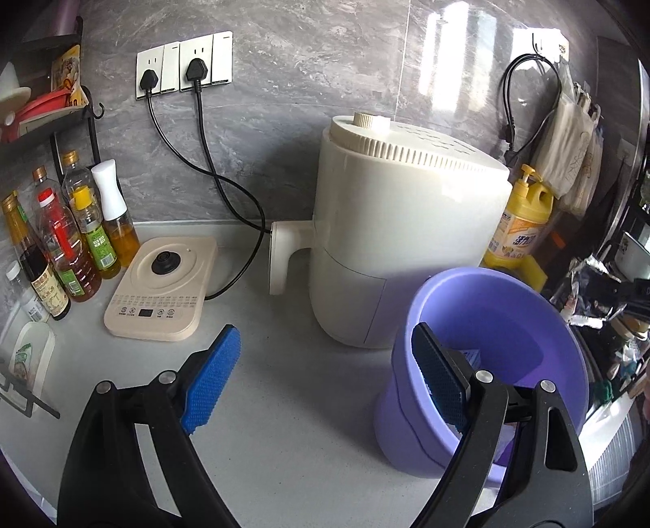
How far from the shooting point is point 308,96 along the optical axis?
312mm

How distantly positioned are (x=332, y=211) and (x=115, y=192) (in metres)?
0.385

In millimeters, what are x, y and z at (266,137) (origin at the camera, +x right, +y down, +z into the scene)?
(-90, -191, 348)

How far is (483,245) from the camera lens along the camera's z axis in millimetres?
221

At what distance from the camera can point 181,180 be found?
0.372m

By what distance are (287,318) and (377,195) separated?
226mm

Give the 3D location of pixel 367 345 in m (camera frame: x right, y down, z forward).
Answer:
(0.053, 0.106, 0.296)

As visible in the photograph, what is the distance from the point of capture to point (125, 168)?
1.097 feet

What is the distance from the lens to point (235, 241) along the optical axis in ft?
1.465

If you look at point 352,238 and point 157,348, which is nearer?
point 352,238

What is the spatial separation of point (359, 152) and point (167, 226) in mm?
412

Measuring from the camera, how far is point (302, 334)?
324 mm

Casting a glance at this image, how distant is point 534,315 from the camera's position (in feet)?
0.596

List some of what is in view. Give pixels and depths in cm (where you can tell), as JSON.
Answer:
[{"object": "cream air fryer", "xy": [397, 227], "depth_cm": 19.4}, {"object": "grey countertop", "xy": [284, 406], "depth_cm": 24.3}, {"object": "bucket", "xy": [508, 325], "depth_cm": 20.7}, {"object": "wall socket", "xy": [183, 65]}]

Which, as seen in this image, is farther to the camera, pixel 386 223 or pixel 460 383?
pixel 386 223

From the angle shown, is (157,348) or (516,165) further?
(516,165)

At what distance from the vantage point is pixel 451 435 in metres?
0.092

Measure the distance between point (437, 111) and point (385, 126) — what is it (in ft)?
0.682
